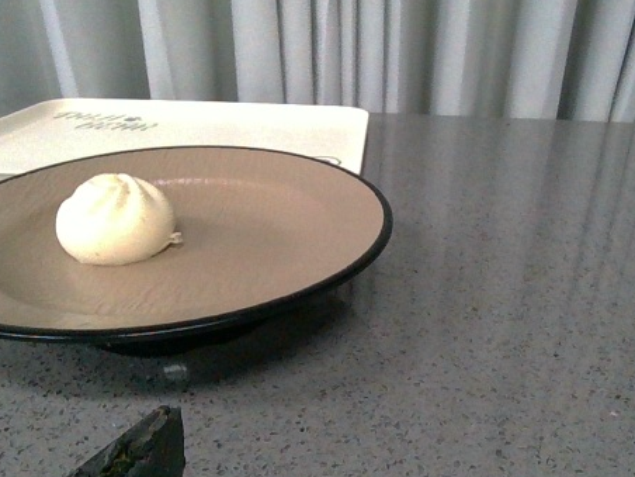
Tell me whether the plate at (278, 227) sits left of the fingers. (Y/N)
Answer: Y.
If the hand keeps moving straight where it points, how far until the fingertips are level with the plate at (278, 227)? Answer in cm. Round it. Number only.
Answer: 22
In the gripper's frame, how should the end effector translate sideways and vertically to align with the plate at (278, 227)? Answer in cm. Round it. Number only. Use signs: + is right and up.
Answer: -5, -6
